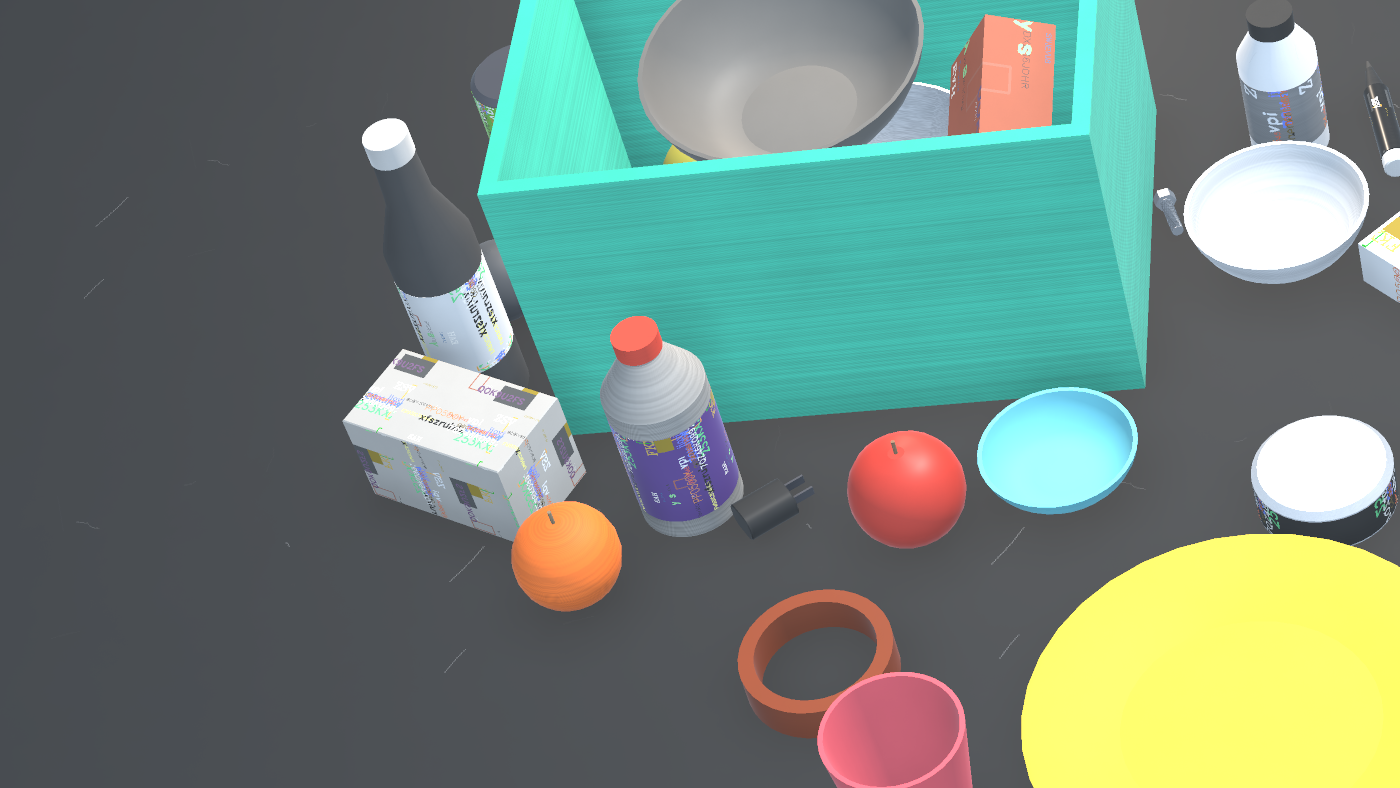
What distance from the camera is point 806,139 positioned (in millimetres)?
2308

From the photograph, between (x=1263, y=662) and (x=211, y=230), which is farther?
(x=211, y=230)

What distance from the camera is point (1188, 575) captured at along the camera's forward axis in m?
2.154

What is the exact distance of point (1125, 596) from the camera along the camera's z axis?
2.152 metres

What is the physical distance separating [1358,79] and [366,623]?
758 mm

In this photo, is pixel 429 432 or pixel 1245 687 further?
pixel 429 432

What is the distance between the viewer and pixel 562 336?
2313 mm

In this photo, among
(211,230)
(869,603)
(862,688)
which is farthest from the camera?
(211,230)

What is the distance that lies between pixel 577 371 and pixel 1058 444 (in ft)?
1.033

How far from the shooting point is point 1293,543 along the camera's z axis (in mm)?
2147

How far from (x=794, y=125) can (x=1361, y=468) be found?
0.431 metres

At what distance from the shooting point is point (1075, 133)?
7.013 feet

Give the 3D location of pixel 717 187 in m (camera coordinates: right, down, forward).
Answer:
(0.011, -0.126, 2.200)

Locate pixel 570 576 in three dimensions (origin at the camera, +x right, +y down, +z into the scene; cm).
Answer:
(-8.0, 11.2, 222.9)

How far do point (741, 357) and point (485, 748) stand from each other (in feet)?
0.994

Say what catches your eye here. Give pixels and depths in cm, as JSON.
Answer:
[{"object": "bowl", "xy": [1058, 450], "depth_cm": 226.2}, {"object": "can", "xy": [1325, 480], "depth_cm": 215.2}]

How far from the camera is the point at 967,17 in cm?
240.6

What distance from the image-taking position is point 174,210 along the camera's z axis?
264.0cm
